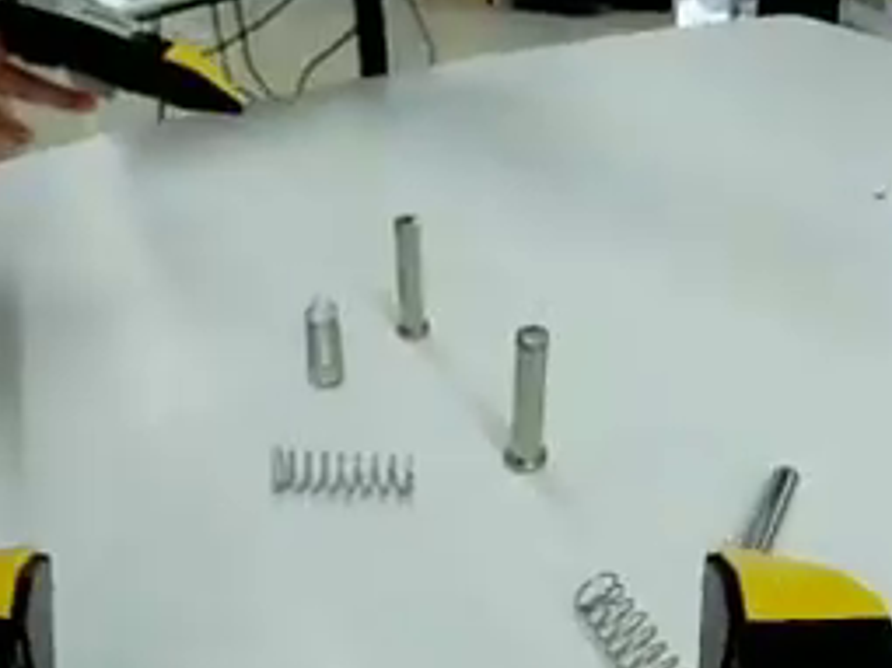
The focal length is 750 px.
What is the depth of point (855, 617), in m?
0.100
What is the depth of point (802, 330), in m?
0.314
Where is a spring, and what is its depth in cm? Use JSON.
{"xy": [316, 473], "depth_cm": 27.0}
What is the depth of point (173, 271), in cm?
43.2
